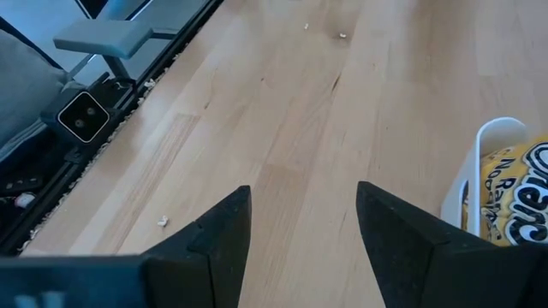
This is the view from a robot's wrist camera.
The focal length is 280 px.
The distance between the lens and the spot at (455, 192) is 7.4 inches.
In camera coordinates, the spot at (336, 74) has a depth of 12.9 inches.
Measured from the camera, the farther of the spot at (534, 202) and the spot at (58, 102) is the spot at (58, 102).
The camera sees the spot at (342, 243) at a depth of 8.5 inches.
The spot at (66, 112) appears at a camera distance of 10.8 inches.
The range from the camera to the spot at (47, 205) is 10.9 inches.
